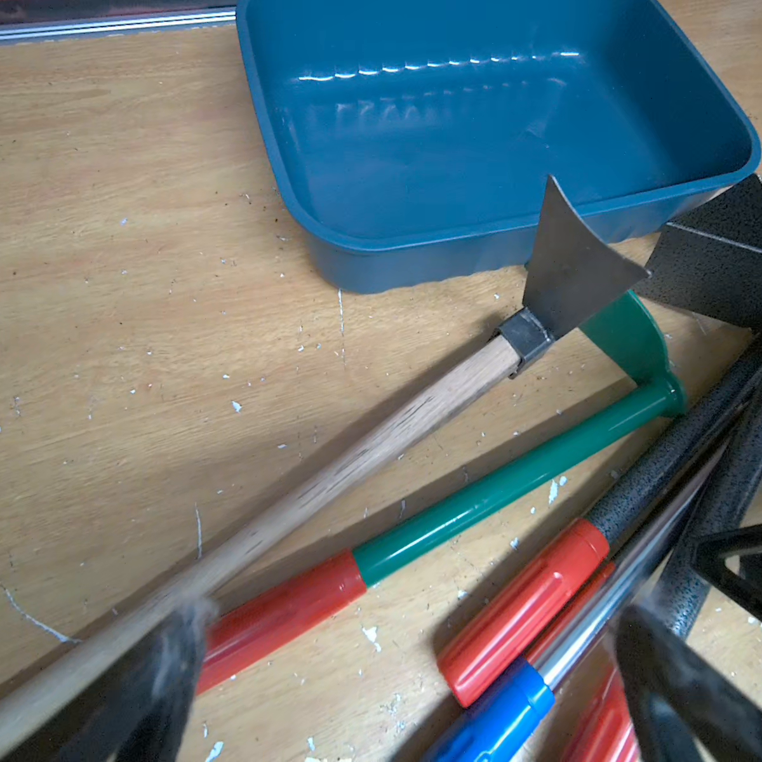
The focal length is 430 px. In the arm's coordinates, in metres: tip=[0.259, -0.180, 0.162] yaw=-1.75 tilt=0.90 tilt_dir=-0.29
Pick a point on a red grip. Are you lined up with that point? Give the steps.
Red grip: at (309, 614)
Where the gripper would land if it went straight down: (355, 604)
Offset right in the picture ~ -0.024 m
Offset up in the picture ~ -0.004 m
Picture right, in the arm's axes = (cos(yaw), sin(yaw)) = (cos(-1.75), sin(-1.75)) = (-0.178, -0.984)
Picture up, in the arm's axes = (-sin(yaw), cos(yaw)) = (0.984, -0.178)
Move = offset right * picture right + offset up * picture up = -0.024 * (-0.178, -0.984) + (-0.004) * (0.984, -0.178) = (0.000, 0.024) m
Target = tip + move = (0.259, -0.180) + (0.000, 0.024) = (0.259, -0.156) m
Distance to move = sqrt(0.000**2 + 0.024**2) = 0.024 m
Lined up (within 0.02 m)? 0.024 >= 0.02, so no
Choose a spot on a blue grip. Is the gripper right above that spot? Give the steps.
Blue grip: at (494, 713)
Where the gripper would land if it went straight down: (355, 604)
Offset right in the picture ~ 0.069 m
Offset up in the picture ~ -0.045 m
Picture right, in the arm's axes = (cos(yaw), sin(yaw)) = (cos(-1.75), sin(-1.75)) = (-0.178, -0.984)
Picture up, in the arm's axes = (-sin(yaw), cos(yaw)) = (0.984, -0.178)
Move = offset right * picture right + offset up * picture up = 0.069 * (-0.178, -0.984) + (-0.045) * (0.984, -0.178) = (-0.057, -0.060) m
Target = tip + move = (0.259, -0.180) + (-0.057, -0.060) = (0.202, -0.240) m
Distance to move = sqrt((-0.057)**2 + (-0.060)**2) = 0.083 m
Lined up (within 0.02 m)? 0.083 >= 0.02, so no
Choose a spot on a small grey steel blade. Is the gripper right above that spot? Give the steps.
Small grey steel blade: at (578, 270)
Where the gripper would land if it went straight down: (355, 604)
Offset right in the picture ~ 0.104 m
Offset up in the picture ~ 0.146 m
Picture right, in the arm's axes = (cos(yaw), sin(yaw)) = (cos(-1.75), sin(-1.75)) = (-0.178, -0.984)
Picture up, in the arm's axes = (-sin(yaw), cos(yaw)) = (0.984, -0.178)
Move = offset right * picture right + offset up * picture up = 0.104 * (-0.178, -0.984) + 0.146 * (0.984, -0.178) = (0.125, -0.128) m
Target = tip + move = (0.259, -0.180) + (0.125, -0.128) = (0.384, -0.308) m
Distance to move = sqrt(0.125**2 + (-0.128)**2) = 0.179 m
Lined up (within 0.02 m)? 0.179 >= 0.02, so no
